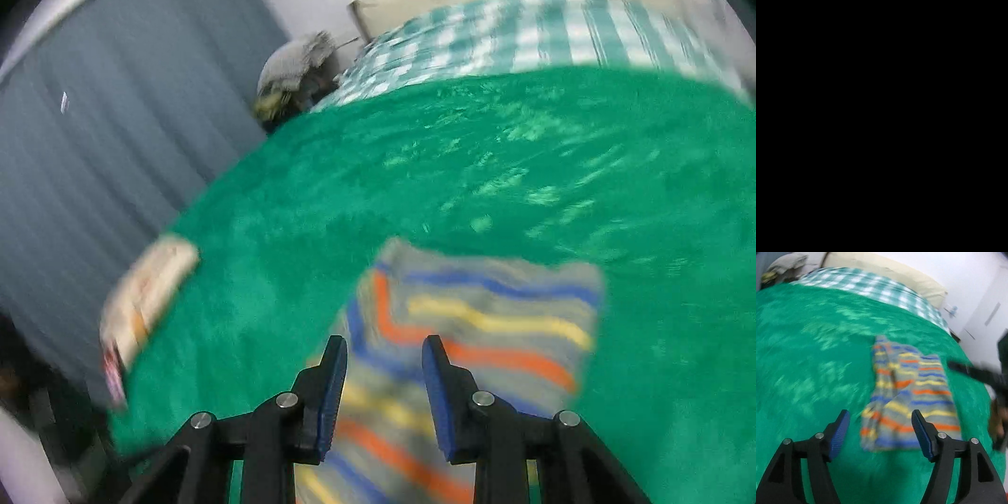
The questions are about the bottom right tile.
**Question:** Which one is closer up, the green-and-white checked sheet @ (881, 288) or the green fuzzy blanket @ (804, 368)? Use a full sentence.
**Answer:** Looking at the green-and-white checked sheet @ (881, 288) and the green fuzzy blanket @ (804, 368), the camera sits closer to the green fuzzy blanket.

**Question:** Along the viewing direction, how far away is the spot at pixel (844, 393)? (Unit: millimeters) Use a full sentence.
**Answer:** Looking through the camera, the spot at pixel (844, 393) is about 184 millimeters away.

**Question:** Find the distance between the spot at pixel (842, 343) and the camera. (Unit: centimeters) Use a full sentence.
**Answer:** The camera is separated from the spot at pixel (842, 343) by 25.5 centimeters.

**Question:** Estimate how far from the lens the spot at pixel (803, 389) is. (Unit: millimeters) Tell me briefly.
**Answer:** The depth of the spot at pixel (803, 389) is 157 millimeters.

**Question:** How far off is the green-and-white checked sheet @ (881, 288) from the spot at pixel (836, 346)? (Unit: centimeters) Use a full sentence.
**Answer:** Between the spot at pixel (836, 346) and the green-and-white checked sheet @ (881, 288), the distance is 97.6 centimeters.

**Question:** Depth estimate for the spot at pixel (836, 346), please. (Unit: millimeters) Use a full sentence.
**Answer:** The spot at pixel (836, 346) lies at roughly 243 millimeters from the camera.

